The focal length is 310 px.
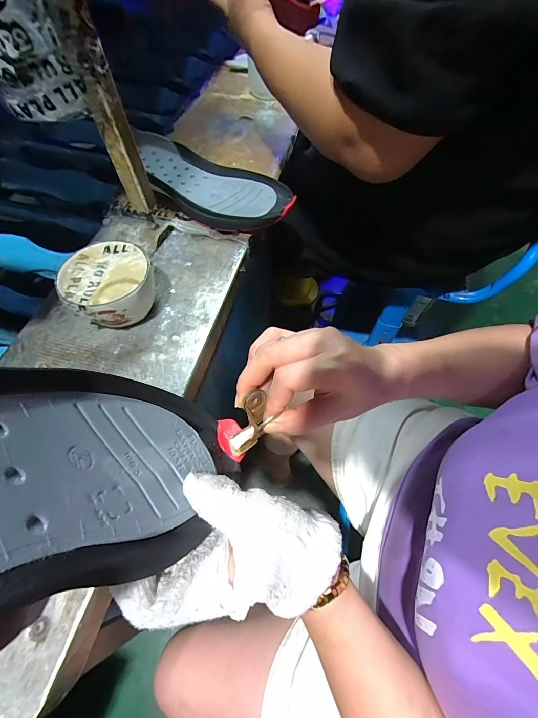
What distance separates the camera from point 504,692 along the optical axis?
0.517ft

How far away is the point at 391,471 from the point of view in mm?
395

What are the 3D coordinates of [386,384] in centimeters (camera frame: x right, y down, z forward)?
(8.9, 2.0, 23.8)

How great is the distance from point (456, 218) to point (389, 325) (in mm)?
331

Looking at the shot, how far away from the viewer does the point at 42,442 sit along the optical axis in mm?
148

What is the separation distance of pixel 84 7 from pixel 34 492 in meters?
0.411

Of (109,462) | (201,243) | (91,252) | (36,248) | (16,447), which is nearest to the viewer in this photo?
(16,447)

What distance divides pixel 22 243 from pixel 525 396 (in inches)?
29.72

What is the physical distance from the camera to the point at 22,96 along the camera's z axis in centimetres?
31.7

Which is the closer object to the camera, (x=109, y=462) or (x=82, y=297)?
(x=109, y=462)

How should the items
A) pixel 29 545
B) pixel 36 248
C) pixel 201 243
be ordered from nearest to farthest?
pixel 29 545, pixel 201 243, pixel 36 248

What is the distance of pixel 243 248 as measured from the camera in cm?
47.8

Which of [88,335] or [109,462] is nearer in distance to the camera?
[109,462]

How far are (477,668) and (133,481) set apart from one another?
0.725 ft

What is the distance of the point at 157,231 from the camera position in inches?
18.86

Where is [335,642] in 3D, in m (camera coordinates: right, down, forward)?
(0.043, 0.186, 0.201)

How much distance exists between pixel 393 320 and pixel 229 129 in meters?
0.526

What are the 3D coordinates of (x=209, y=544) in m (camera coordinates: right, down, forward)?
(-0.037, 0.117, 0.194)

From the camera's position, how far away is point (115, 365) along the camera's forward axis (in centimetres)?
38.2

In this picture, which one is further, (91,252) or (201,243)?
(201,243)

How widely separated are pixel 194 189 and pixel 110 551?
0.521 m

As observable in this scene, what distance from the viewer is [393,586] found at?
29.2 centimetres

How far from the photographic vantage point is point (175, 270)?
1.513ft
